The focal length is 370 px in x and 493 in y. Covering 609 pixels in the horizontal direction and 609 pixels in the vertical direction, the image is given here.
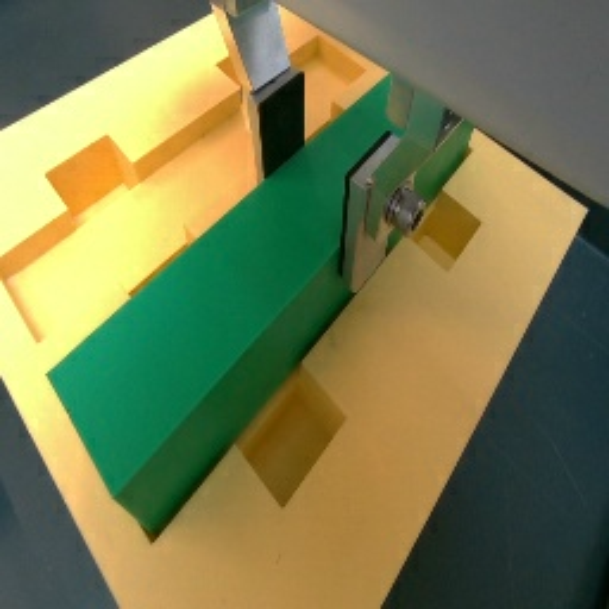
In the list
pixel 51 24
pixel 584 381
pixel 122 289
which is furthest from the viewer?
pixel 51 24

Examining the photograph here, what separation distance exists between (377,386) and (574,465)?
125mm

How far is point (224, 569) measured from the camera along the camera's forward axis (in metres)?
0.11

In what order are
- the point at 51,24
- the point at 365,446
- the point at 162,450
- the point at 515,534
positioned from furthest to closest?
the point at 51,24
the point at 515,534
the point at 365,446
the point at 162,450

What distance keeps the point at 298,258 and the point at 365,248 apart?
0.86 inches

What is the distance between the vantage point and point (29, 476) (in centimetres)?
16.8

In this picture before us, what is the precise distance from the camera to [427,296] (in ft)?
0.51

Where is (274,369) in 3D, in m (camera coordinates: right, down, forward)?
(-0.008, 0.017, 0.129)

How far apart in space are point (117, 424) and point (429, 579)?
13.9cm

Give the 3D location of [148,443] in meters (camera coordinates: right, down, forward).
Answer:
(-0.038, 0.027, 0.095)

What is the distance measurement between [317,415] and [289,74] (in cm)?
9.9

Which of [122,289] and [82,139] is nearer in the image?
[122,289]

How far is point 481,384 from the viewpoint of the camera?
14.1 cm

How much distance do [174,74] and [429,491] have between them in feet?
0.67

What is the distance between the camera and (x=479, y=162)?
0.19 m

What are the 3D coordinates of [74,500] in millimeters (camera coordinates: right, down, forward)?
(-70, 46, 115)

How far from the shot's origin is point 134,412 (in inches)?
3.87

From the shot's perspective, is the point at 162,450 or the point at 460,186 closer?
the point at 162,450

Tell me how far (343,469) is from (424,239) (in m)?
0.12

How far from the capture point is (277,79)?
12.9 cm

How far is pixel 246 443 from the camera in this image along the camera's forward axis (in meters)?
0.14

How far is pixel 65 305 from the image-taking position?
155 mm

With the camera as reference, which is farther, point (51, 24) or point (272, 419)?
point (51, 24)
